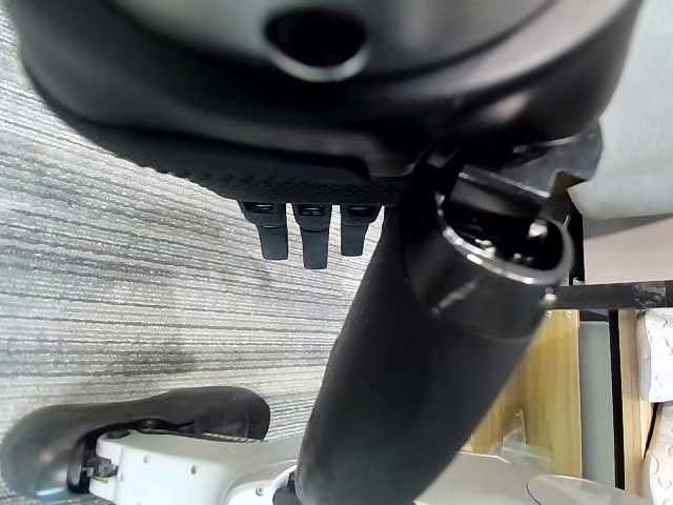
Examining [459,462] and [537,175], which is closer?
[537,175]

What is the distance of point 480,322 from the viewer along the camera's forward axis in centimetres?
5.1

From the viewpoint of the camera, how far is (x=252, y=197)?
0.079 meters

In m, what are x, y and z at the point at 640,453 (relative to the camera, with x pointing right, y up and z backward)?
(0.248, -0.162, -0.271)

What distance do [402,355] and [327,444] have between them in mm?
35

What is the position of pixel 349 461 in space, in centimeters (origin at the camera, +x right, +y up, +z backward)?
(-0.1, -4.5, -7.4)

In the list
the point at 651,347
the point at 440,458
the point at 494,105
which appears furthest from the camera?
the point at 651,347

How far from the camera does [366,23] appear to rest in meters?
0.038

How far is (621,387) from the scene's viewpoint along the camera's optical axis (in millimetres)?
284

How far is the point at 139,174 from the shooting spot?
0.283 metres

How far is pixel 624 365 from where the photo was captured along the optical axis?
0.283 metres

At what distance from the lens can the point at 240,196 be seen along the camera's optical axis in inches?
3.08

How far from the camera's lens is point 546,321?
0.355m

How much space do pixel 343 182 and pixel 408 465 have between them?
0.063m

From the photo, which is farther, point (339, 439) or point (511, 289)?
point (339, 439)

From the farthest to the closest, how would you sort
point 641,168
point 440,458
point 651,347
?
point 641,168 → point 651,347 → point 440,458

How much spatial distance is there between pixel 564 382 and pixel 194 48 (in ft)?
1.341

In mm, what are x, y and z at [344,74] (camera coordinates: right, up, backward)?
(-1, 26, -44)

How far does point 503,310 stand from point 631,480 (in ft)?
1.177

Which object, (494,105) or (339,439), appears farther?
(339,439)

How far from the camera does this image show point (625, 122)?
0.505m

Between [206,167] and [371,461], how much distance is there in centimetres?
7.1

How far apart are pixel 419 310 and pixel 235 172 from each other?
1.75 inches
